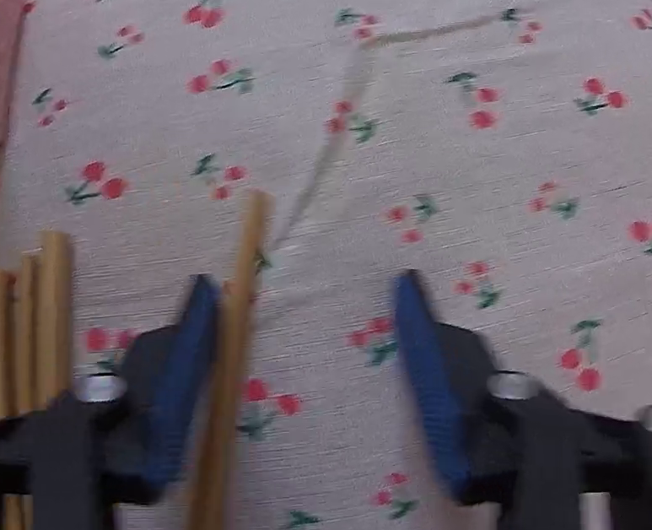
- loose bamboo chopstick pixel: (233, 366)
